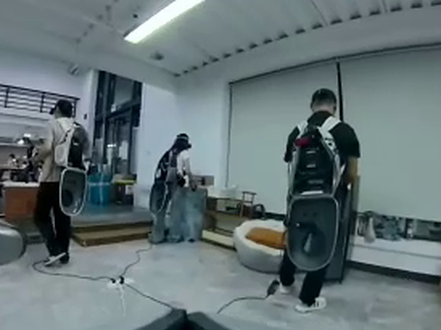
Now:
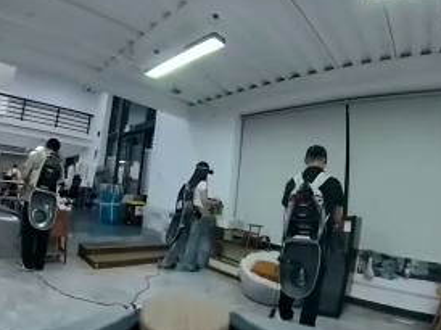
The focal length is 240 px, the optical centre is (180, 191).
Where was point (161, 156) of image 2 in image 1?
[149, 133]
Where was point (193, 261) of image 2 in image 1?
[185, 233]
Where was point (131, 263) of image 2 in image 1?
[121, 239]
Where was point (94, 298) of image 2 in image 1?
[81, 274]
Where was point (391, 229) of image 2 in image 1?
[392, 190]
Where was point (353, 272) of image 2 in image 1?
[353, 235]
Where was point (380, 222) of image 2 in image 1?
[379, 183]
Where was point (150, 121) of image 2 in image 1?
[136, 98]
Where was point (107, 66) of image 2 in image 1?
[85, 36]
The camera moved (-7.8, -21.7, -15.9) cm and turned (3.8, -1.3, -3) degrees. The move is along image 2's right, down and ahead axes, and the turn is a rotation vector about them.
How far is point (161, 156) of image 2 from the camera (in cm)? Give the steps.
In image 1: (149, 133)
Lens distortion: small
Without the rotation = (149, 133) rotated by (-3.8, 1.3, 3) degrees = (158, 148)
Parallax in y = 148 - 156 = -8 px, too small to triangulate
Estimated depth ≈ 606.5 cm
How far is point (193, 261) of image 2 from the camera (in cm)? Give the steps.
In image 1: (185, 233)
Lens distortion: small
Without the rotation = (185, 233) rotated by (-3.8, 1.3, 3) degrees = (188, 250)
Parallax in y = 250 - 261 = -11 px
Pixels from centre = 250 - 191 = 59 px
Depth = (focal length * move down - pixels from centre * move ahead) / parallax = (240 * (-21.7) - 59 * (-15.9)) / (-11) = (-5208 - (-938.1)) / (-11) = -4269.9 / (-11) = 388.2 cm
